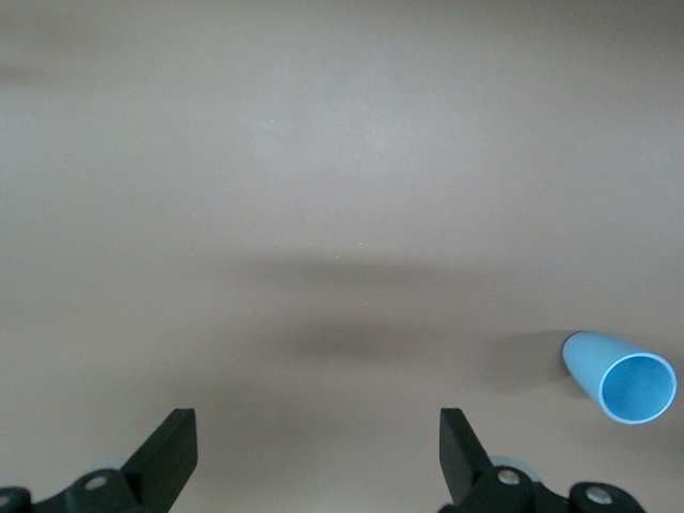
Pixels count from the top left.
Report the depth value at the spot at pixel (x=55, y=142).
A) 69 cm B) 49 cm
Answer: B
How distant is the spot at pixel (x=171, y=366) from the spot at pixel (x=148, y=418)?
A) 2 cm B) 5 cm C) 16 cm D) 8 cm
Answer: D
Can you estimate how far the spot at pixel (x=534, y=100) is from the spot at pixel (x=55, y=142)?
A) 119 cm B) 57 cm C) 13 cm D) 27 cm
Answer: B
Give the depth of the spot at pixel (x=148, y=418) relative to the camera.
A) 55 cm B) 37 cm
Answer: A
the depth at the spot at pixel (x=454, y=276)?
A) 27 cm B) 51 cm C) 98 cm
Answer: B
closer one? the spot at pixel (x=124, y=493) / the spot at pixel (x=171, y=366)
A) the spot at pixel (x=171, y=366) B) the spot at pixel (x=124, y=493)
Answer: B
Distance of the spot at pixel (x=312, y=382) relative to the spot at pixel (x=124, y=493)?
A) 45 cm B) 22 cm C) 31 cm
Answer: A
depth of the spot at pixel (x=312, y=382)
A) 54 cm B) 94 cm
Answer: A
